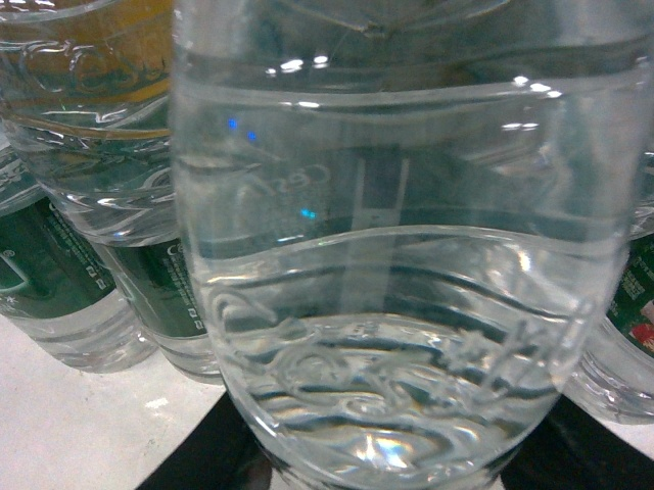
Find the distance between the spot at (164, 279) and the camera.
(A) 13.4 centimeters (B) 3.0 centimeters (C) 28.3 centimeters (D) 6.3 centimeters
A
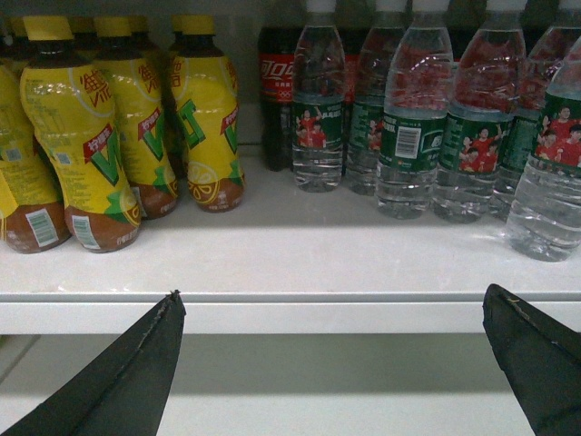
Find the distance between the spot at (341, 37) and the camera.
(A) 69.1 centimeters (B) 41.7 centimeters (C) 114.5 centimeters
B
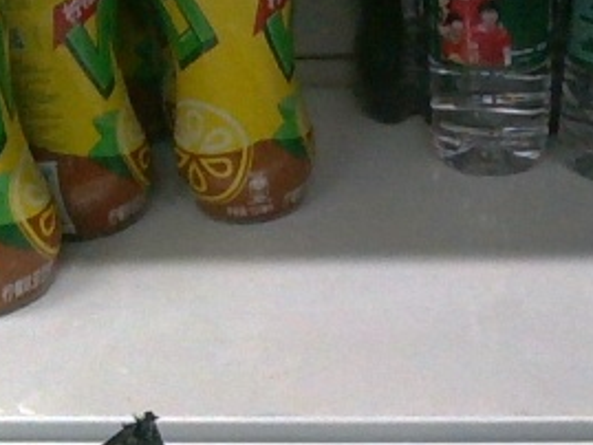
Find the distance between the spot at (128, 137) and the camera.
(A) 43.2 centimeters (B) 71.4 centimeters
A
